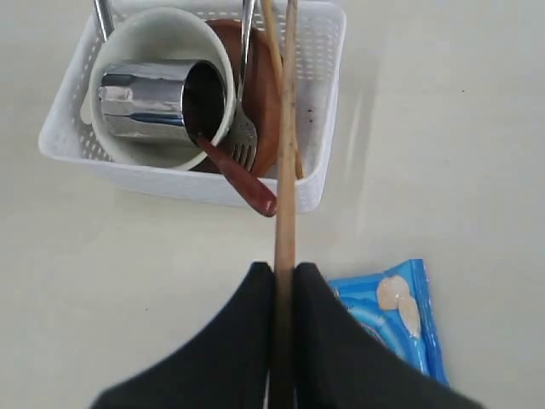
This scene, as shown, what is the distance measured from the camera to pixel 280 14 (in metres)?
0.33

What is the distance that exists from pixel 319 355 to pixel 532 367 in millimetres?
285

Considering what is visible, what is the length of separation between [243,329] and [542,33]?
41.0 cm

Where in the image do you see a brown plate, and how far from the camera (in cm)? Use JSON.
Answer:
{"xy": [263, 94], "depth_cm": 34.2}

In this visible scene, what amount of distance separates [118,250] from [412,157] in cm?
26.8

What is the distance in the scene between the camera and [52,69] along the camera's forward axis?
47.4 centimetres

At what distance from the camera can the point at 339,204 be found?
35.1cm

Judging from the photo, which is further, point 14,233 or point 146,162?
point 14,233

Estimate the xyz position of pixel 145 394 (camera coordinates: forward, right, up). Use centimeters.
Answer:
(5.5, -1.6, -2.7)

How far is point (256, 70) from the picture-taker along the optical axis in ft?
1.12

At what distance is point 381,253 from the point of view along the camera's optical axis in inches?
12.96

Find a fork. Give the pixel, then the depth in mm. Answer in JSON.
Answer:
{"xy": [246, 129], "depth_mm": 341}

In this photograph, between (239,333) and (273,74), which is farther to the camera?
(273,74)

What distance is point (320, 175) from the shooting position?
11.75 inches

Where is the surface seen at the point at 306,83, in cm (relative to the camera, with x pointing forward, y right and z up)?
(39.4, 3.3, 9.8)

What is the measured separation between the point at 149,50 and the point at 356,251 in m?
0.23

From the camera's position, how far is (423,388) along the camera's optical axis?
6.0cm

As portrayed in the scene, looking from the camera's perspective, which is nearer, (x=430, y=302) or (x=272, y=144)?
(x=430, y=302)

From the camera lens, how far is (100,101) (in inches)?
12.75
